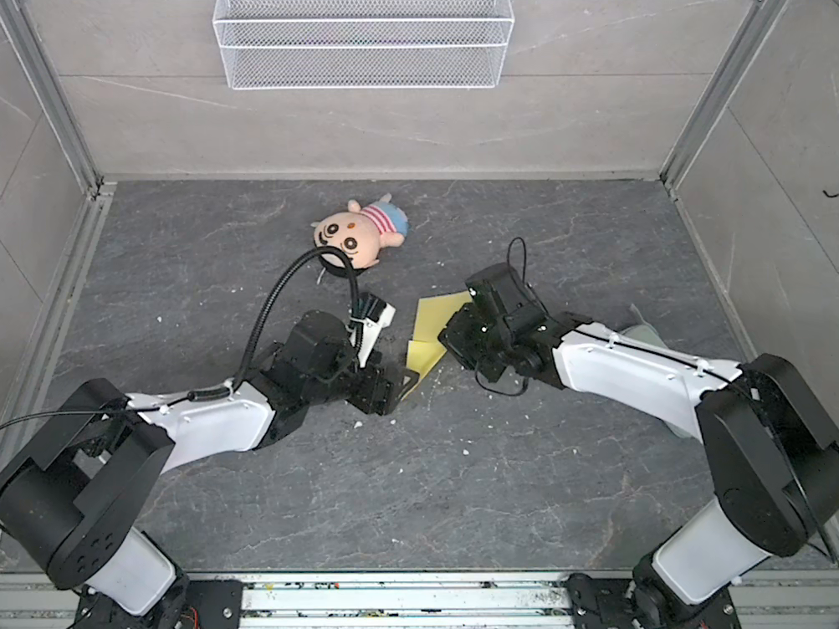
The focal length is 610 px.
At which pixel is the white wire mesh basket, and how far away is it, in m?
(420, 42), 0.959 m
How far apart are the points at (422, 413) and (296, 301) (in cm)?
28.6
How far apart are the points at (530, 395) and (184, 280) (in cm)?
60.9
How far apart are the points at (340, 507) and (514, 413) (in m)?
0.29
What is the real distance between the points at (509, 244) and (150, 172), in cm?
73.9
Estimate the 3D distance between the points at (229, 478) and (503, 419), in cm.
40.7
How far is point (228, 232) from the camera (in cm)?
114.6
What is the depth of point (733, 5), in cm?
99.4
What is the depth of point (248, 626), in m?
0.74
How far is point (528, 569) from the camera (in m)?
0.79
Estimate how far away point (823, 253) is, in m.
0.90
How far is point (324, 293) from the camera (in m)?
1.06
